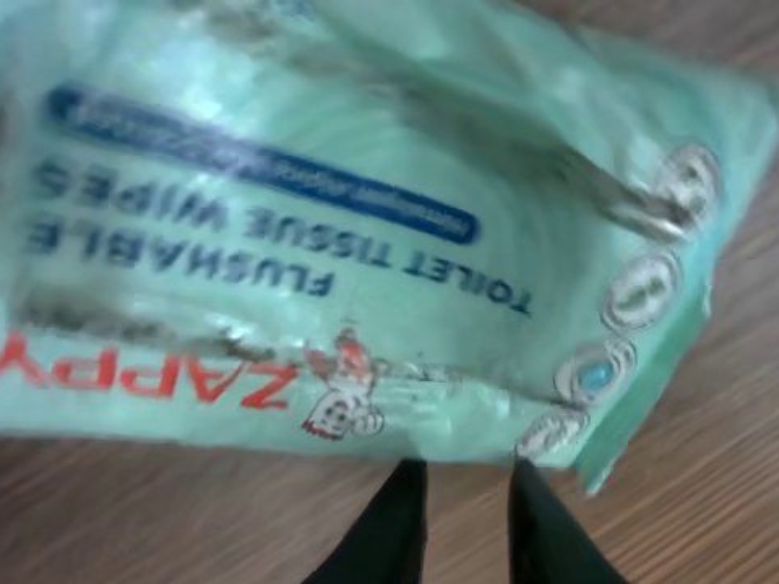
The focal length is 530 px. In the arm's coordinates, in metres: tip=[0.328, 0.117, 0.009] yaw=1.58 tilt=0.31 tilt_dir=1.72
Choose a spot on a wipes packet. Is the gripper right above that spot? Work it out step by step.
Wipes packet: at (348, 218)
Spot straight below the gripper: (454, 454)
Offset right in the picture ≈ -0.016 m
Offset up in the picture ≈ 0.047 m
Picture right, in the arm's axes = (cos(yaw), sin(yaw)) = (cos(1.58), sin(1.58)) = (-0.009, 1.000)
Picture up, in the arm's axes = (-sin(yaw), cos(yaw)) = (-1.000, -0.009)
Move = offset right · picture right + offset up · picture up = -0.016 · (-0.009, 1.000) + 0.047 · (-1.000, -0.009) = (-0.047, -0.016) m
Target = tip + move = (0.328, 0.117) + (-0.047, -0.016) = (0.281, 0.101) m
Distance to move = √((-0.047)² + (-0.016)²) = 0.050 m
Lined up (within 0.02 m)? 0.050 ≥ 0.02, so no
